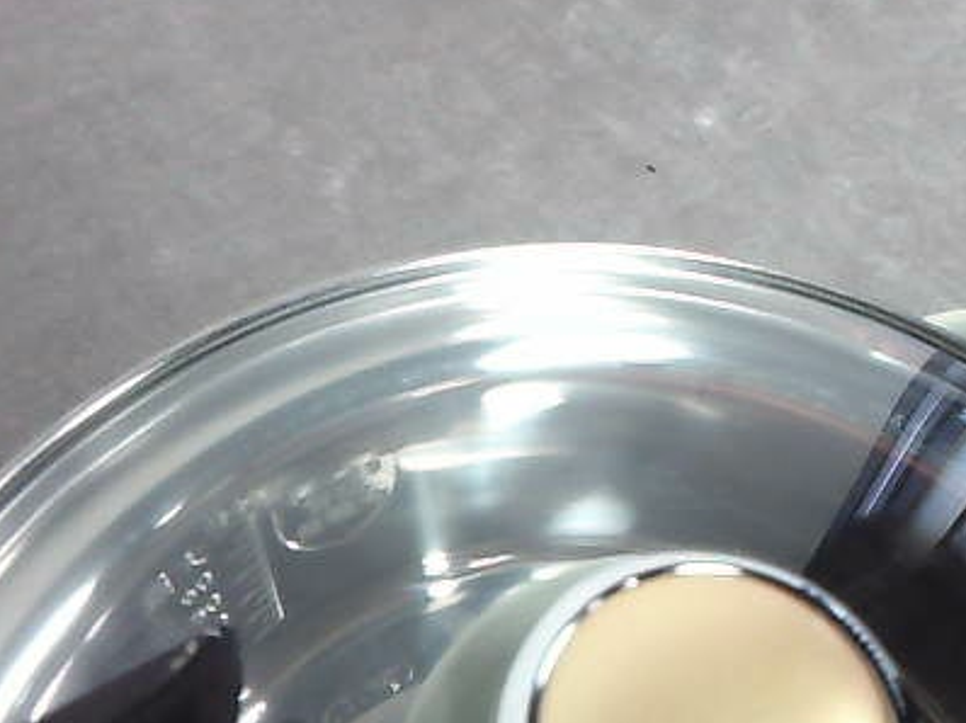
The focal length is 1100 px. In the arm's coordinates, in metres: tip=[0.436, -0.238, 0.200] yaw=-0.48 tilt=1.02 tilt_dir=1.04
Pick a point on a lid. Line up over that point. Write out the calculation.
Lid: at (336, 474)
Where the gripper would land: (614, 656)
Error right in the picture ~ -0.049 m
Error up in the picture ~ 0.062 m
Picture right, in the arm's axes = (cos(yaw), sin(yaw)) = (cos(-0.48), sin(-0.48)) = (0.887, -0.462)
Picture up, in the arm's axes = (-sin(yaw), cos(yaw)) = (0.462, 0.887)
Move = error right * picture right + error up * picture up = -0.049 * (0.887, -0.462) + 0.062 * (0.462, 0.887) = (-0.015, 0.078) m
Target = tip + move = (0.436, -0.238) + (-0.015, 0.078) = (0.421, -0.160) m
Distance to move = sqrt((-0.015)**2 + 0.078**2) = 0.079 m
Lined up before the move (within 0.02 m)? 0.079 >= 0.02, so no
